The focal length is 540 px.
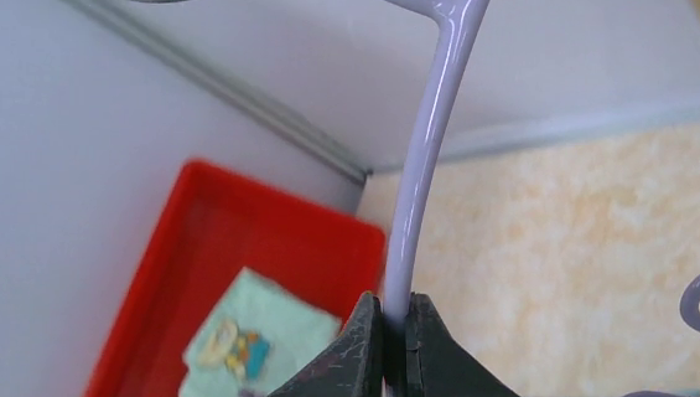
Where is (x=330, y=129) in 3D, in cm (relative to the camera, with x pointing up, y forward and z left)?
(11.1, 89.4, 2.9)

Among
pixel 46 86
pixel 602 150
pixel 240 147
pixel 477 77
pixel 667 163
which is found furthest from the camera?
pixel 240 147

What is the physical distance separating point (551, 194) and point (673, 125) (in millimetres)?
150

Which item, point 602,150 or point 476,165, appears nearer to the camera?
point 602,150

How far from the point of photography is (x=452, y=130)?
77.4 centimetres

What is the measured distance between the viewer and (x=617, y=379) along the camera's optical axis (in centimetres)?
46.4

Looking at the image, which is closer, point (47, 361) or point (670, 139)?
point (670, 139)

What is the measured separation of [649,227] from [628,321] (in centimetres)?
10.0

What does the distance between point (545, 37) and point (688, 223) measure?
239mm

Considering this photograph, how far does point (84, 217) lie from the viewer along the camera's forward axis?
70.9 centimetres

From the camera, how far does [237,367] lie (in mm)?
729

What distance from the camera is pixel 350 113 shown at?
0.825 meters

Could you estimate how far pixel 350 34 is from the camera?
2.150 ft

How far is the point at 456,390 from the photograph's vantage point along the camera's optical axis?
0.079 meters

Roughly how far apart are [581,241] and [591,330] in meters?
0.103

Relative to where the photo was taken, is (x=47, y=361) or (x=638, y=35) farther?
(x=47, y=361)

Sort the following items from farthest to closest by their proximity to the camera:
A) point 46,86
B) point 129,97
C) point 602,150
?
point 129,97 > point 46,86 > point 602,150

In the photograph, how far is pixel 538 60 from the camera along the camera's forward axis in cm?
58.6

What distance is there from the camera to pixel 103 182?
72.6cm

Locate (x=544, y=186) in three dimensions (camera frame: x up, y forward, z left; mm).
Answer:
(15, 632, -238)

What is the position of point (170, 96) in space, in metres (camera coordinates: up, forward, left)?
(0.141, 0.790, 0.246)

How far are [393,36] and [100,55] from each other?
1.257 feet

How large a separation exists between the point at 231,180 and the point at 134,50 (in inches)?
8.62
